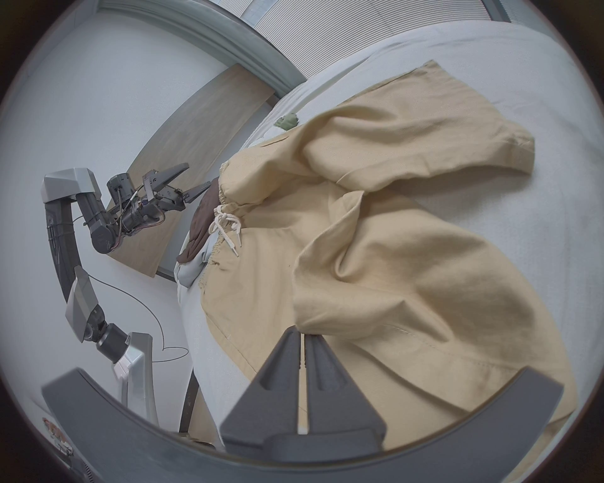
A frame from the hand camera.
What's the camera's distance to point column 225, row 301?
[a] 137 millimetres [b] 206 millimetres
[b] 206 millimetres

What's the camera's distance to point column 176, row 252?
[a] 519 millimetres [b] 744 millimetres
[b] 744 millimetres

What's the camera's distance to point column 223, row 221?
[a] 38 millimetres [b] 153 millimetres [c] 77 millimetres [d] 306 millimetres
[d] 306 millimetres

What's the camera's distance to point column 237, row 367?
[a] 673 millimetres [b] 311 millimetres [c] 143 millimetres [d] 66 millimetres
[c] 143 millimetres

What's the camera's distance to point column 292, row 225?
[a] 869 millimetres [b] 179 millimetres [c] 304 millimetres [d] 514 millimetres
[b] 179 millimetres

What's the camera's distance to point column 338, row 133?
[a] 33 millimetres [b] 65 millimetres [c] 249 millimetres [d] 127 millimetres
[d] 127 millimetres

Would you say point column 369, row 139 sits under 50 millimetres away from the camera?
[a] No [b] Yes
[a] No

